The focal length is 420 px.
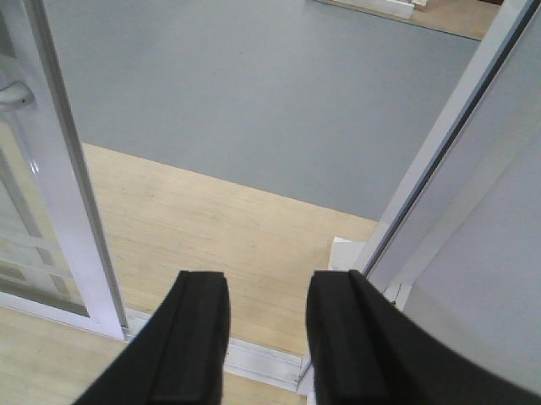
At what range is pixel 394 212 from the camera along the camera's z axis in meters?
0.554

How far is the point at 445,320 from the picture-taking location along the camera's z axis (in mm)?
620

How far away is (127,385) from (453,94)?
1.482 ft

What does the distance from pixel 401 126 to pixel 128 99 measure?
3.637 ft

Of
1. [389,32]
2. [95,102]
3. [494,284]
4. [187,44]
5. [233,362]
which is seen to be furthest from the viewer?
[389,32]

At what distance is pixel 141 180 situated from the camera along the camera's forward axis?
1.377 m

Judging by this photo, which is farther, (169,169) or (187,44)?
(187,44)

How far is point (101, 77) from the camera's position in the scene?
172.1 centimetres

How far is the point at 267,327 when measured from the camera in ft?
3.601

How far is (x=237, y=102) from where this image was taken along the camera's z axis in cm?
172.7

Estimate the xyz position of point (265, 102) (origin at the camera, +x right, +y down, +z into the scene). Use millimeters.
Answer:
(-19, -364, 1752)

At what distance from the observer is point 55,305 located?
97.1cm

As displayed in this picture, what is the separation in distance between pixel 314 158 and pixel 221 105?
0.447m

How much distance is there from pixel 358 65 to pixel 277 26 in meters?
0.485

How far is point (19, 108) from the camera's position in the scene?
52.8cm

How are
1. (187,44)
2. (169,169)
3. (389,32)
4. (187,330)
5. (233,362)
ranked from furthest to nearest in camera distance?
(389,32), (187,44), (169,169), (233,362), (187,330)

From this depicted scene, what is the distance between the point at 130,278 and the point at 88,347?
200mm

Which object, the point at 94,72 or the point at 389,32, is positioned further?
the point at 389,32

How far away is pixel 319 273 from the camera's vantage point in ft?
0.363

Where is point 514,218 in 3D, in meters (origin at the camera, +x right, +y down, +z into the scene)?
(0.262, 0.031, 0.457)

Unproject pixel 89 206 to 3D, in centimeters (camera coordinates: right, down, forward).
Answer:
(-27.9, 2.6, 65.4)

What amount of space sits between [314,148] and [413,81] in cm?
74.7

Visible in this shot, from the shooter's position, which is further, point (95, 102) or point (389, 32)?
point (389, 32)
